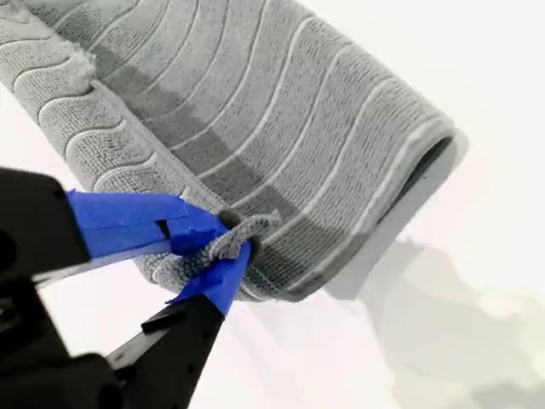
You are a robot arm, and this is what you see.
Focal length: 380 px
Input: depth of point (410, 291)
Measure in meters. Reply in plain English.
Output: It's roughly 0.191 m from the lens.
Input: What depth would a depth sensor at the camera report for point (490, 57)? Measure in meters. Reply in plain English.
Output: 0.152 m or so.
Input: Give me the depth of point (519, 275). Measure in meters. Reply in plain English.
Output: It's about 0.158 m away.
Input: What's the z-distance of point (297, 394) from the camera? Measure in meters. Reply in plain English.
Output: The camera is 0.254 m from point (297, 394).
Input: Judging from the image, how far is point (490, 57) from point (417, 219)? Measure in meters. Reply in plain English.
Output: ~0.074 m
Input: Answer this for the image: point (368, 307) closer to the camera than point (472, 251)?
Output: no
